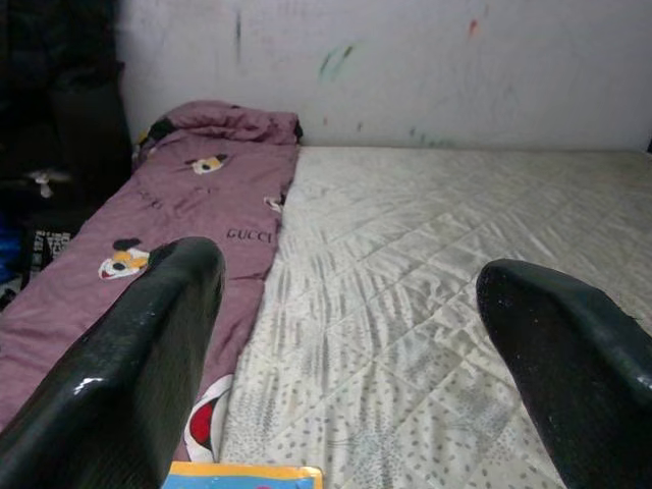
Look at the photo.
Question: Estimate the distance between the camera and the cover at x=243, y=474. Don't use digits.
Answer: four hundred thirty-four millimetres

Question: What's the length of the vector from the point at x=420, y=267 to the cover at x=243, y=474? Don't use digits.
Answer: four hundred ninety-three millimetres

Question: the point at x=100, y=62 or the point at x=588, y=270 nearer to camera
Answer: the point at x=588, y=270

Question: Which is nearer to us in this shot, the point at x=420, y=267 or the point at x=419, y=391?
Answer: the point at x=419, y=391

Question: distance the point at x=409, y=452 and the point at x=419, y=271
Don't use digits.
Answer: three hundred seventy-two millimetres

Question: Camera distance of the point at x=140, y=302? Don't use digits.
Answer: sixty-nine millimetres

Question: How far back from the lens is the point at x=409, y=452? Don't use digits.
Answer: four hundred seventy-five millimetres

